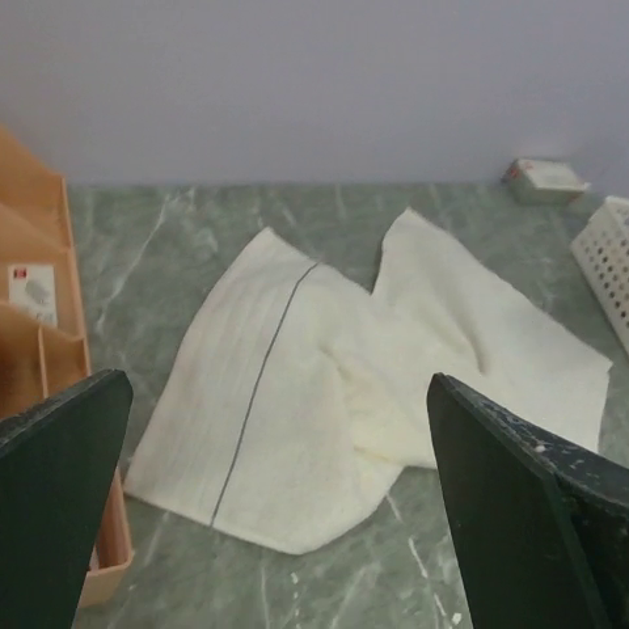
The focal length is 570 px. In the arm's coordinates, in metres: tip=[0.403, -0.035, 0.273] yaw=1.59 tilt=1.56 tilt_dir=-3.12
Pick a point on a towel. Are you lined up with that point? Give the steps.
Towel: at (283, 438)
Where the gripper would land if it went straight down: (148, 600)
Gap right in the image ≈ 0.083 m
Gap up in the image ≈ 0.125 m
Image right, in the arm's axes = (cos(yaw), sin(yaw)) = (cos(1.59), sin(1.59)) = (-0.019, 1.000)
Image up, in the arm's axes = (-sin(yaw), cos(yaw)) = (-1.000, -0.019)
Move = gap right × image right + gap up × image up = 0.083 × (-0.019, 1.000) + 0.125 × (-1.000, -0.019) = (-0.127, 0.081) m
New position = tip + move = (0.403, -0.035) + (-0.127, 0.081) = (0.276, 0.046) m
Length of the move = √((-0.127)² + 0.081²) = 0.151 m
Lined up (within 0.02 m)? 0.151 ≥ 0.02, so no
